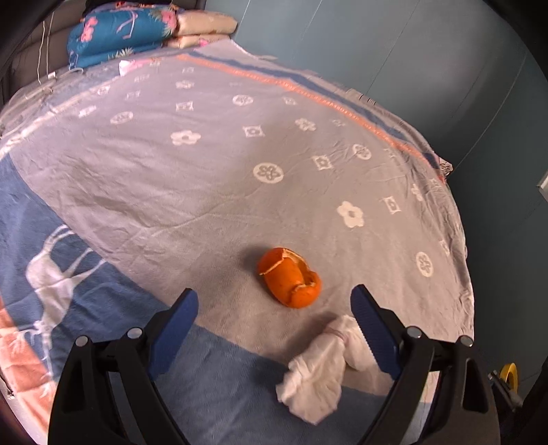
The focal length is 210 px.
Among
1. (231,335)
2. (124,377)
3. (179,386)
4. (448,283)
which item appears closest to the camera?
(124,377)

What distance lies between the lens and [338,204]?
29.6cm

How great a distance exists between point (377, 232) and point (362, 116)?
463 mm

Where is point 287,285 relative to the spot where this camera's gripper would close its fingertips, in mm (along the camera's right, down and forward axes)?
(12, 8, 39)

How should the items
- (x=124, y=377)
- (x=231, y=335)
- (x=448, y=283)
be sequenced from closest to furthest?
(x=124, y=377), (x=231, y=335), (x=448, y=283)

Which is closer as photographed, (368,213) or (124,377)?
(124,377)

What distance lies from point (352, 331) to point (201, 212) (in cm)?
19.1

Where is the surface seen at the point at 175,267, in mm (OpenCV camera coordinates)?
(-89, 32, 174)

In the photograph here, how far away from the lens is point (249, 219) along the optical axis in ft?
0.766

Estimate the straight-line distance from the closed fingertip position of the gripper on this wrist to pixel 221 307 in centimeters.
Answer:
6.5

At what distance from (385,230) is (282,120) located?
0.948 ft

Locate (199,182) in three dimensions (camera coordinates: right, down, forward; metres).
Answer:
(-0.092, -0.062, 0.243)

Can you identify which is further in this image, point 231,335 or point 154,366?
point 231,335

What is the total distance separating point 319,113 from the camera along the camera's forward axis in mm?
457

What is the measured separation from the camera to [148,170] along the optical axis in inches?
9.06

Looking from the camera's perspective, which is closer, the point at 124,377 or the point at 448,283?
the point at 124,377

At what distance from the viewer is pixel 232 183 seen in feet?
0.854

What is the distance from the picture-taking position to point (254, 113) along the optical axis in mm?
377

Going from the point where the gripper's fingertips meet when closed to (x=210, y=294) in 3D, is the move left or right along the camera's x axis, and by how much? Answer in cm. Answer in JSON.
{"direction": "left", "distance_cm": 5.5}

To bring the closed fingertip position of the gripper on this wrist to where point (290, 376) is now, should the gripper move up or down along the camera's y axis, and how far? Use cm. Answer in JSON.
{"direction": "down", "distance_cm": 6.9}

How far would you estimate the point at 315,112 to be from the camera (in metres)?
0.451

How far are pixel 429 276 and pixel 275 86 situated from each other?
1.941 ft

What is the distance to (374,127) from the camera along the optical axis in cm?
52.8

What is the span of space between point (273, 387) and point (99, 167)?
0.325 metres

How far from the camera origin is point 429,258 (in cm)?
29.5

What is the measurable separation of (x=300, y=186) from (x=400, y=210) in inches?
8.03

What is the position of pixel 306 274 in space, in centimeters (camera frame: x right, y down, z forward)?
(2.9, 3.6, 18.1)
